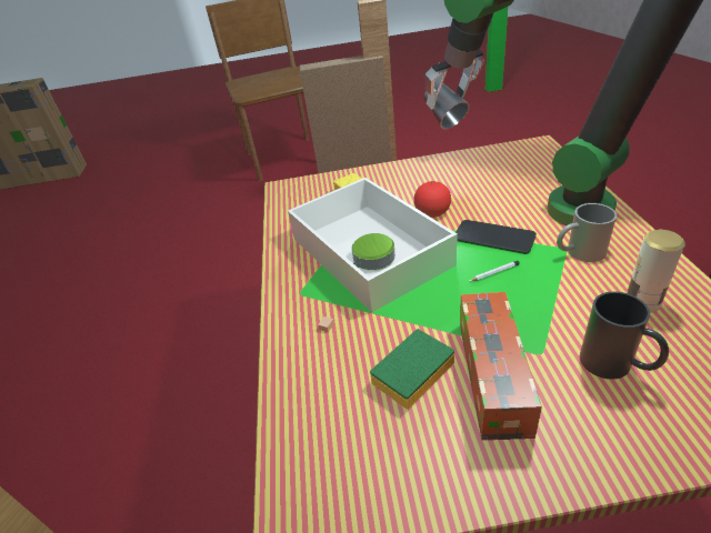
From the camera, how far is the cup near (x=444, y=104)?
approx. 44.0 in
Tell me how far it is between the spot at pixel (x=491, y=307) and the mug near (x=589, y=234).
approx. 10.7 in
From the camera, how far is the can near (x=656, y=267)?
approx. 28.6 in
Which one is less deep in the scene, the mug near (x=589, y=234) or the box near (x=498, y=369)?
the box
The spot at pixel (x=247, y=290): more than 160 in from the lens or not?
no
